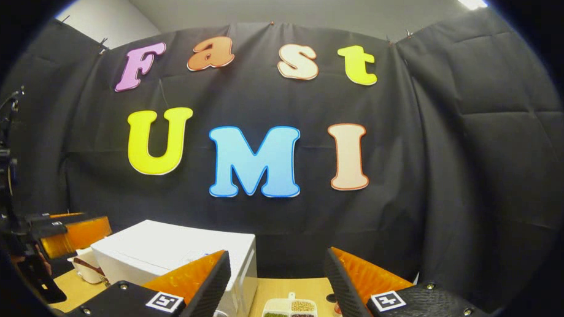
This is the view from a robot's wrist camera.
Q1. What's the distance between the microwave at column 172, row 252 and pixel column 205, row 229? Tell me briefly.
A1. My estimate is 338 millimeters.

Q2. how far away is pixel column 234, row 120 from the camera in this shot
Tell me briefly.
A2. Somewhere near 751 millimeters.

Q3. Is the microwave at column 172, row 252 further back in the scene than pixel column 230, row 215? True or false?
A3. False.

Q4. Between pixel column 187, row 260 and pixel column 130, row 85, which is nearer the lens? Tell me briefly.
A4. Pixel column 187, row 260, it seems.

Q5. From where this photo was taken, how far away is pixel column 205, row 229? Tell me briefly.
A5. The depth is 699 millimeters.

